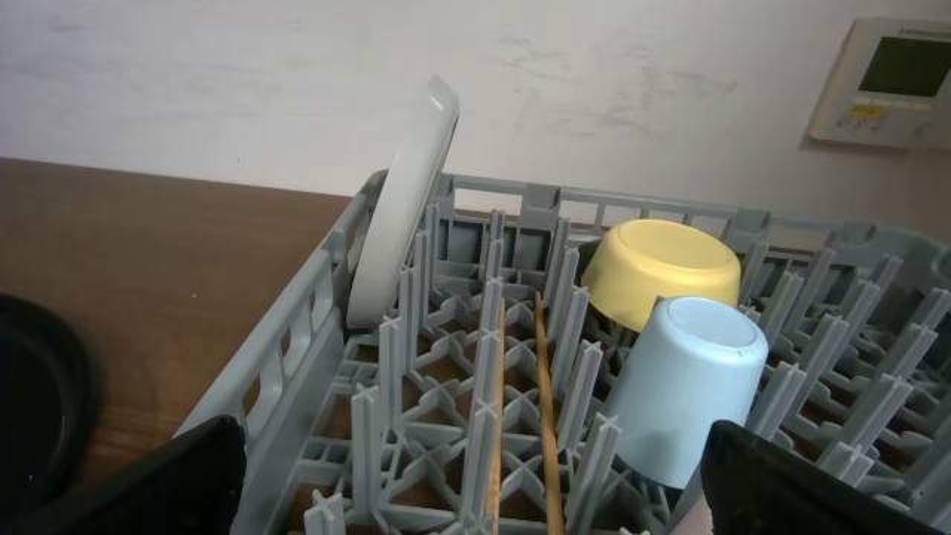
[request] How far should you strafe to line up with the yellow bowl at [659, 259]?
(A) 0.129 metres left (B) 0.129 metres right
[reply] (B) 0.129 metres right
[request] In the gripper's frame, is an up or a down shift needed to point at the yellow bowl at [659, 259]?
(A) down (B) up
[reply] (A) down
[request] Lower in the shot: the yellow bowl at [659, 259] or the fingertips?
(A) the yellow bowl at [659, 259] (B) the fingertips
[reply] (B) the fingertips
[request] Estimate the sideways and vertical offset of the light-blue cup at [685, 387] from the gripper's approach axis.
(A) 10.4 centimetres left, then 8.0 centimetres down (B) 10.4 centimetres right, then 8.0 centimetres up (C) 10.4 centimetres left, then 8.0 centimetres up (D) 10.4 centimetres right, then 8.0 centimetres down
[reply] (D) 10.4 centimetres right, then 8.0 centimetres down
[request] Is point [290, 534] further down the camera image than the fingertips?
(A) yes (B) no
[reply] (A) yes
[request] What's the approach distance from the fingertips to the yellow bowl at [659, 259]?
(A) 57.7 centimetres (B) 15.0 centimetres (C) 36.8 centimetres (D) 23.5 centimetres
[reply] (D) 23.5 centimetres
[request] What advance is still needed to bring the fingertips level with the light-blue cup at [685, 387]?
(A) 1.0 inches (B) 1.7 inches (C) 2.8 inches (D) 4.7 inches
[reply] (D) 4.7 inches
